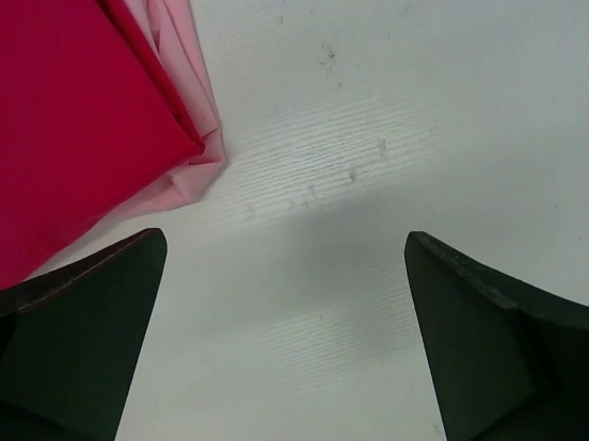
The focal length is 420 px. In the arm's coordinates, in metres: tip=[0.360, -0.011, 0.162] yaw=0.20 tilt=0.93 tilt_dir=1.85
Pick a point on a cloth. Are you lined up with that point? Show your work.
Cloth: at (70, 127)
Where the gripper would land if lowered straight down: (313, 225)
Gap right in the picture ≈ -0.165 m
Gap up in the picture ≈ 0.066 m
Picture right, in the arm's axes = (cos(yaw), sin(yaw)) = (cos(0.20), sin(0.20)) = (0.980, 0.199)
Picture up, in the arm's axes = (-sin(yaw), cos(yaw)) = (-0.199, 0.980)
Move = gap right × picture right + gap up × picture up = -0.165 × (0.980, 0.199) + 0.066 × (-0.199, 0.980) = (-0.175, 0.032) m
Target = tip + move = (0.360, -0.011) + (-0.175, 0.032) = (0.185, 0.021) m
Distance to move = √((-0.175)² + 0.032²) = 0.178 m
Lined up (within 0.02 m)? 0.178 ≥ 0.02, so no
